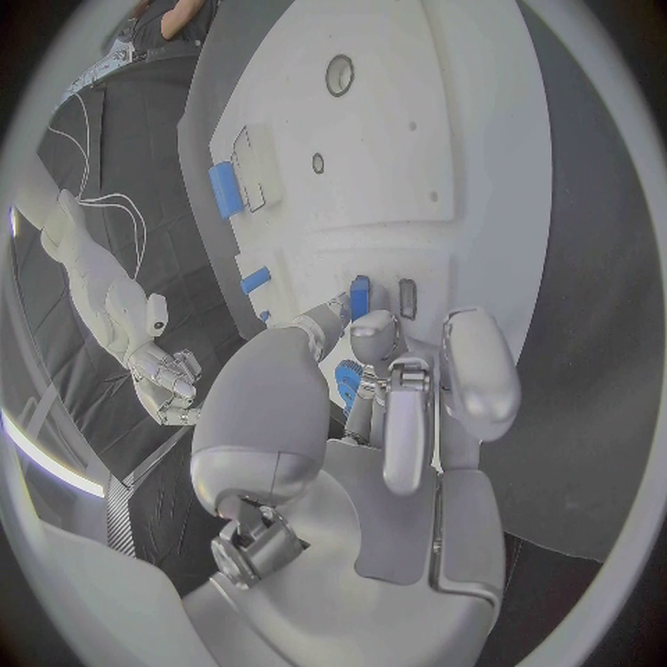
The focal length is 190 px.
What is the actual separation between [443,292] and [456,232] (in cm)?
2.8

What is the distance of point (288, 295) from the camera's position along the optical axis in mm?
231

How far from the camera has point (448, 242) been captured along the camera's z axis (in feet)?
0.294

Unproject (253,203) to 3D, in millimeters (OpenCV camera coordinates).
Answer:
(-86, -110, 169)

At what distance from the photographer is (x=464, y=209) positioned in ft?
0.246

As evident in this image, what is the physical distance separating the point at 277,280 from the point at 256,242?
0.068 meters

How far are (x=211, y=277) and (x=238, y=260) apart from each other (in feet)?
2.958

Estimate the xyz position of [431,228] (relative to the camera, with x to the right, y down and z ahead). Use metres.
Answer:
(0.054, -0.048, 0.093)

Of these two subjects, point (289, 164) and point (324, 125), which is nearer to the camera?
point (324, 125)

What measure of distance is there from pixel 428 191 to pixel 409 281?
4.5cm

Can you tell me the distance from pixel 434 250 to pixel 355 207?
0.180 feet

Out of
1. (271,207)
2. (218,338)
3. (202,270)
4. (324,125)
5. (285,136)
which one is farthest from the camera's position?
(218,338)

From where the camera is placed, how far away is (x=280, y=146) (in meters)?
0.133

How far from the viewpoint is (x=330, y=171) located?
4.39 inches

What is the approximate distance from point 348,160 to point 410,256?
0.062 m

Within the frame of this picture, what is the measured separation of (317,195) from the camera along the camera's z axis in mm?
129

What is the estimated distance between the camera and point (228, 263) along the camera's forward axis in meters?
0.409

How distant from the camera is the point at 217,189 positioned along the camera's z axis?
19.1cm

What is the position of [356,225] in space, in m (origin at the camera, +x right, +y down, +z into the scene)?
(0.015, -0.063, 0.127)

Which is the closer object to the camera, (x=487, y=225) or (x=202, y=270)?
(x=487, y=225)

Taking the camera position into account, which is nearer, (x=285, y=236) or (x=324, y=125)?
(x=324, y=125)

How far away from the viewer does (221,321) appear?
1.132 metres

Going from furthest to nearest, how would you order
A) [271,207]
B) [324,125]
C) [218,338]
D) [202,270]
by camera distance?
[218,338]
[202,270]
[271,207]
[324,125]
